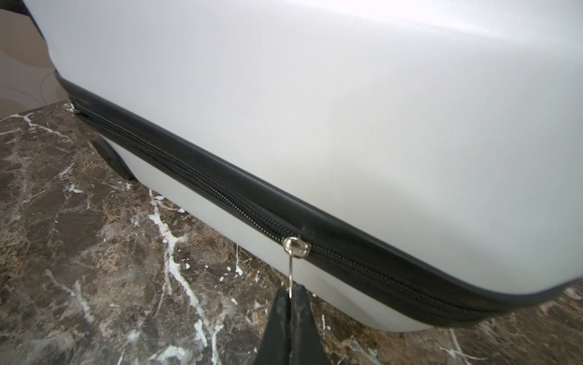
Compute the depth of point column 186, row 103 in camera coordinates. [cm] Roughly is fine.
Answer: Looks like 10 cm.
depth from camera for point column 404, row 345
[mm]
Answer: Its depth is about 166 mm.
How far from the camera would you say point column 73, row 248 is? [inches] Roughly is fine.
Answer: 9 in from the camera.
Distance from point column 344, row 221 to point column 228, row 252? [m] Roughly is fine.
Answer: ~0.16 m
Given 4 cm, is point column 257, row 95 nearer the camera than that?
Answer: nope
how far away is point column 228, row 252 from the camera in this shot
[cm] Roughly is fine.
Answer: Somewhere near 22 cm.
